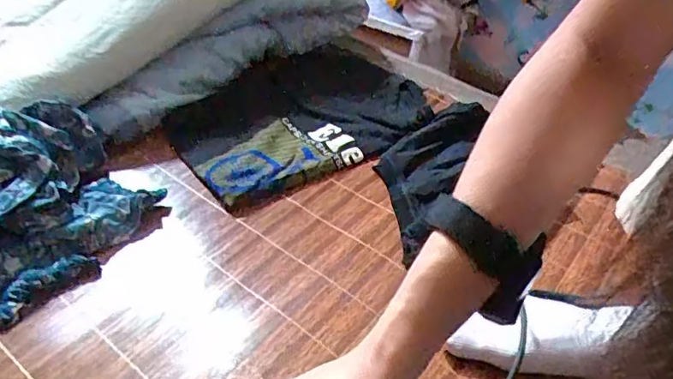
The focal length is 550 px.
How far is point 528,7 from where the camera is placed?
3.856 ft

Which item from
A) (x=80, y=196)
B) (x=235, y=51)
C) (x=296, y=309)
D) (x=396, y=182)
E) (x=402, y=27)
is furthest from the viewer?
(x=402, y=27)

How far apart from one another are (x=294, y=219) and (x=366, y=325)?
0.151 m

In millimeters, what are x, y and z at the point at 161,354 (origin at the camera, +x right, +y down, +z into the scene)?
(-153, 144, 482)

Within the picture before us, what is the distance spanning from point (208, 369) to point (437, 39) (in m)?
0.930

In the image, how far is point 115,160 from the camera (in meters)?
0.643

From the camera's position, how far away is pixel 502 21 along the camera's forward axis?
120.2 centimetres

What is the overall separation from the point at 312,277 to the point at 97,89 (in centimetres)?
36.5

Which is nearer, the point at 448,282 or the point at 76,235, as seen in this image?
the point at 448,282

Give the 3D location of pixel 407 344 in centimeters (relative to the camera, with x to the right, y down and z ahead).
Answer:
(4.2, 9.1, 32.5)

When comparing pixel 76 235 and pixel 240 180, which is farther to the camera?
pixel 240 180

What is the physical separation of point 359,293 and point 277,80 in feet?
1.328

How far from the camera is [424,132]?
697 mm

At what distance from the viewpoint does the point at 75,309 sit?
1.669 feet

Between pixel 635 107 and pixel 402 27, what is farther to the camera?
pixel 402 27

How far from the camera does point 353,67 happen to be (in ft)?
2.789

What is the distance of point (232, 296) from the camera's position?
0.530m

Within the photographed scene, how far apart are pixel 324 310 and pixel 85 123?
344mm

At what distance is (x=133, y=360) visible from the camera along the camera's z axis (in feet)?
1.562

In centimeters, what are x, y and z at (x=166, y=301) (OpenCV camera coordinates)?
(-16.0, 10.5, 52.0)

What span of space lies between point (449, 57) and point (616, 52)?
3.044 ft

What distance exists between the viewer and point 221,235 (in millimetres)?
587

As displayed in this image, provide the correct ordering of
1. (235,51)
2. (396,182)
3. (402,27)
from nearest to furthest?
(396,182)
(235,51)
(402,27)
